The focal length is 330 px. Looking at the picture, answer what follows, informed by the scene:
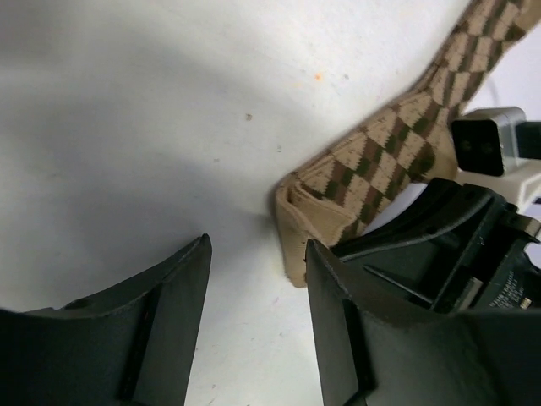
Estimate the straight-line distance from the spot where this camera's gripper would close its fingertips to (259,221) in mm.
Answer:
24

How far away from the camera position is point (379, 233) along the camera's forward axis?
0.214m

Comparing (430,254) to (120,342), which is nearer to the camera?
(120,342)

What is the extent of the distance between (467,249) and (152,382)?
190mm

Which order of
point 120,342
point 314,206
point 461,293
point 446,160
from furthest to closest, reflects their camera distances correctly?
point 446,160 → point 461,293 → point 314,206 → point 120,342

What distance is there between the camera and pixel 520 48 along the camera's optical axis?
319 mm

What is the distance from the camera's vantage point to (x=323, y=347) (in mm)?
106

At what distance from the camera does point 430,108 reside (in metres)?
0.226

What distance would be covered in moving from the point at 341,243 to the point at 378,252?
2.3 cm

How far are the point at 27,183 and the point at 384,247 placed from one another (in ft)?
0.583

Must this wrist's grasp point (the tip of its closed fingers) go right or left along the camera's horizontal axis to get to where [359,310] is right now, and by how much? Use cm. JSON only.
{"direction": "right", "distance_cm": 2.6}

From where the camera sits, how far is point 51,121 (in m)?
0.095

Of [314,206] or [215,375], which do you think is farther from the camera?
[215,375]

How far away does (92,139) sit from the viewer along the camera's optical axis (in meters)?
0.104

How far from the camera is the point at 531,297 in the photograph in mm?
216

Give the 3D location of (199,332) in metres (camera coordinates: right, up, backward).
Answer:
(-0.037, -0.068, -0.175)

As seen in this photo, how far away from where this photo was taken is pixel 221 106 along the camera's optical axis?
13.0cm

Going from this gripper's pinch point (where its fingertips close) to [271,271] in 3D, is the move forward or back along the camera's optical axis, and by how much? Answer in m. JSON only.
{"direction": "forward", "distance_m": 0.047}

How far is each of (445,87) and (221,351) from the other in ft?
0.751

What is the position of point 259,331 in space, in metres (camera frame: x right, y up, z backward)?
(-0.007, -0.081, -0.213)

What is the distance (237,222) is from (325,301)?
2.75 inches

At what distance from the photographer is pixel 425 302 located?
0.668ft

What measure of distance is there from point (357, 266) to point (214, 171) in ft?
0.363

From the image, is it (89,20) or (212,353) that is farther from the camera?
(212,353)

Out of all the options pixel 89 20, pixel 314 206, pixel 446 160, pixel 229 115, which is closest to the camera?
pixel 89 20

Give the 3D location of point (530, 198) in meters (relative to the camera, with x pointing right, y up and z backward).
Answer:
(0.171, 0.004, -0.214)

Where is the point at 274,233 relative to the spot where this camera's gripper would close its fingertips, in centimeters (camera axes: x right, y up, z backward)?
(0.9, 0.2, -3.4)
